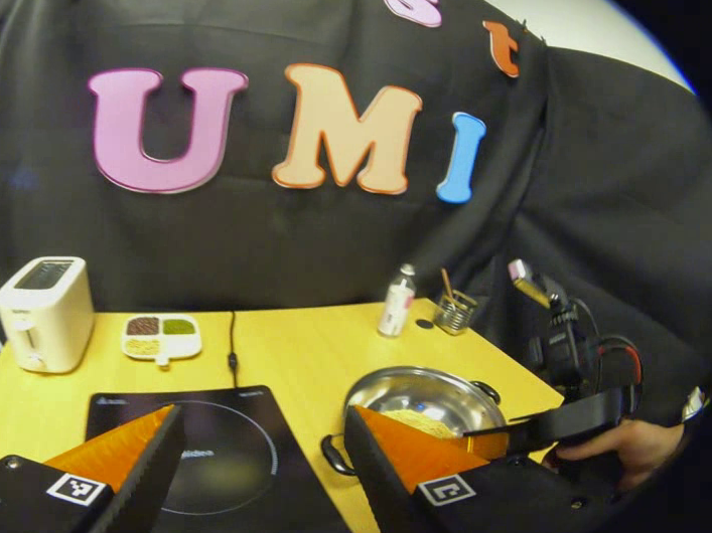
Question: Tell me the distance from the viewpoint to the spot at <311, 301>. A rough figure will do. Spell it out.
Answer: eighty-two centimetres

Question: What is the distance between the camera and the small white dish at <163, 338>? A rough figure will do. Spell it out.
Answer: fifty-two centimetres

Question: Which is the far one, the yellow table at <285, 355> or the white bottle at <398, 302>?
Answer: the white bottle

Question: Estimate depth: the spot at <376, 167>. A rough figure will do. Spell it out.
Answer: seventy-one centimetres

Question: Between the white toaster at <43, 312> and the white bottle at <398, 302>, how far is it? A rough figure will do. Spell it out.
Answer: sixty-eight centimetres

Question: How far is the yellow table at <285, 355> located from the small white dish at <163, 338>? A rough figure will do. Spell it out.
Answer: twenty-four centimetres

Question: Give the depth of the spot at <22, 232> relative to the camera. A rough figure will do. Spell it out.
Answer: thirty-eight centimetres

